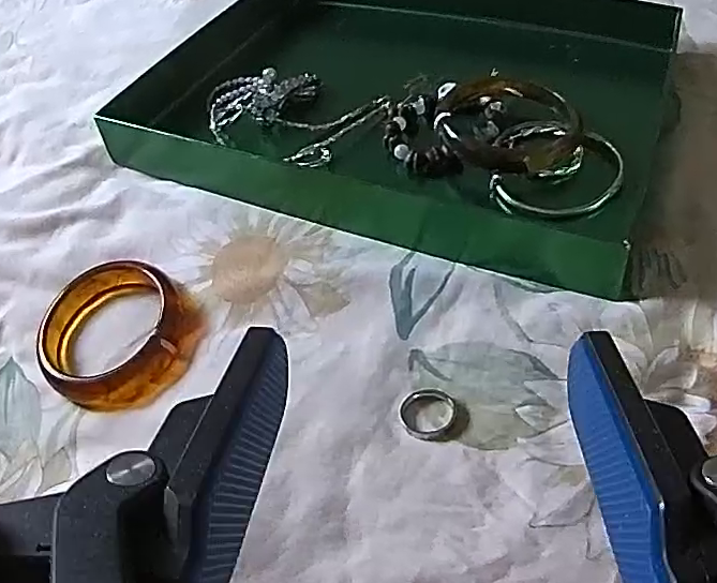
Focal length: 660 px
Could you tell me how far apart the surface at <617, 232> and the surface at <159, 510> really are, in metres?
0.255m
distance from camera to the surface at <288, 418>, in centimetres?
24.9cm
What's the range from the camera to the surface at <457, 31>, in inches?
16.7in
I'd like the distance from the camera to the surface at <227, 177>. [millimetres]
329mm
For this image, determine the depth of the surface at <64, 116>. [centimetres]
42.6cm
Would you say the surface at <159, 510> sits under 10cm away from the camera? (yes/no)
yes
